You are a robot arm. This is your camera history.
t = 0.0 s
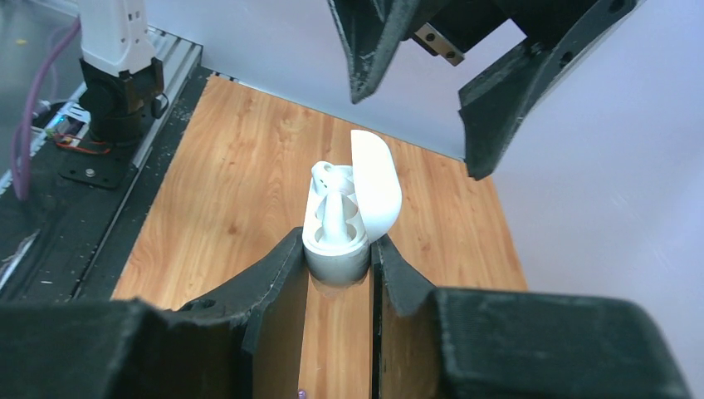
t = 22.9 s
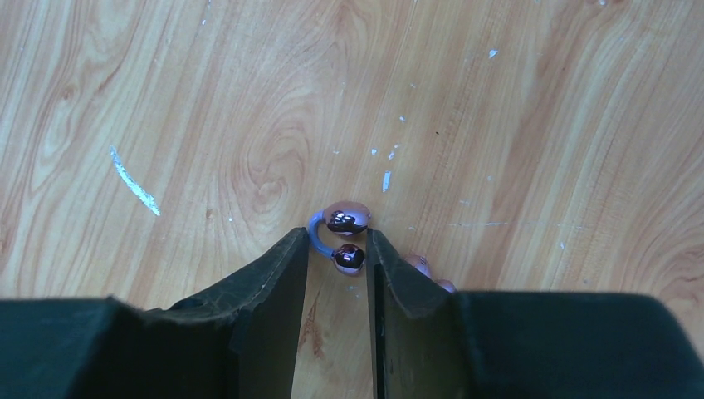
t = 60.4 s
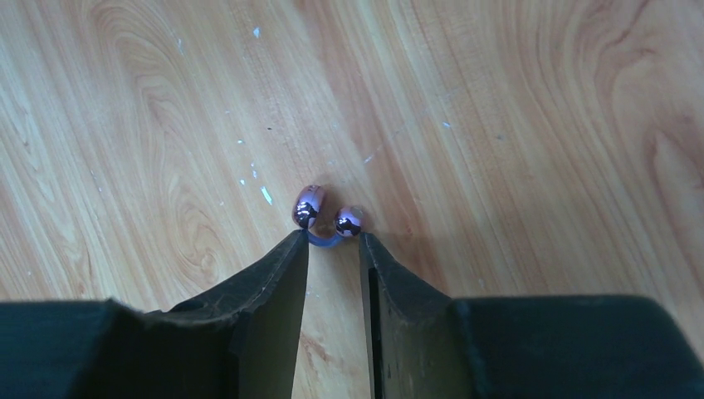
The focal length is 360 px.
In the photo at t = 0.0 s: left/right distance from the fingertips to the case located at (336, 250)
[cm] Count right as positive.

0.2

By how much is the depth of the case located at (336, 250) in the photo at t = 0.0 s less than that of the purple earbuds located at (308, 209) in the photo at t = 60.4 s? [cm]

3.0

